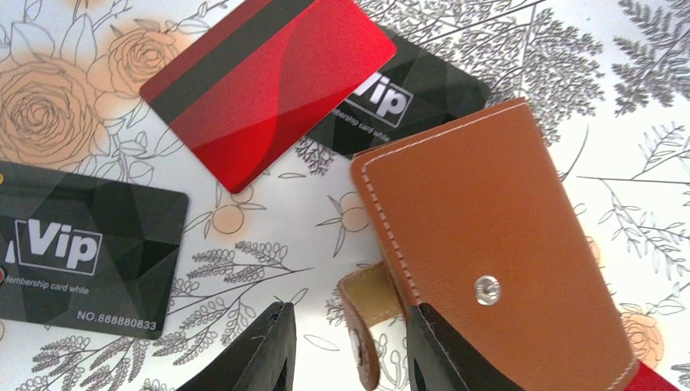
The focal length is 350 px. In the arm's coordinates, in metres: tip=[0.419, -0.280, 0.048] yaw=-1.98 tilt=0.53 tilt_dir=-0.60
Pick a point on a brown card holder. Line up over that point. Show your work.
Brown card holder: at (485, 248)
Where the gripper would land: (344, 299)
Gap right in the image: about 0.044 m
Gap up in the image: about 0.018 m
Image right, in the arm's axes = (cos(yaw), sin(yaw)) = (cos(-1.98), sin(-1.98)) = (-0.398, -0.917)
Image up, in the arm's axes = (-sin(yaw), cos(yaw)) = (0.917, -0.398)
Move = gap right * image right + gap up * image up = 0.044 * (-0.398, -0.917) + 0.018 * (0.917, -0.398) = (-0.001, -0.048) m
New position = tip + move = (0.419, -0.280) + (-0.001, -0.048) = (0.418, -0.328) m
Distance to move = sqrt((-0.001)^2 + (-0.048)^2) = 0.048 m
Lined up before moving (within 0.02 m)? 0.048 >= 0.02, so no
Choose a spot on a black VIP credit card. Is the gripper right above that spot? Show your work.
Black VIP credit card: at (92, 228)
Where the gripper would land: (344, 299)
Gap right in the image: about -0.090 m
Gap up in the image: about 0.025 m
Image right, in the arm's axes = (cos(yaw), sin(yaw)) = (cos(-1.98), sin(-1.98)) = (-0.398, -0.917)
Image up, in the arm's axes = (-sin(yaw), cos(yaw)) = (0.917, -0.398)
Move = gap right * image right + gap up * image up = -0.090 * (-0.398, -0.917) + 0.025 * (0.917, -0.398) = (0.059, 0.073) m
New position = tip + move = (0.419, -0.280) + (0.059, 0.073) = (0.478, -0.207) m
Distance to move = sqrt(0.059^2 + 0.073^2) = 0.094 m
Lined up (within 0.02 m)? 0.094 >= 0.02, so no
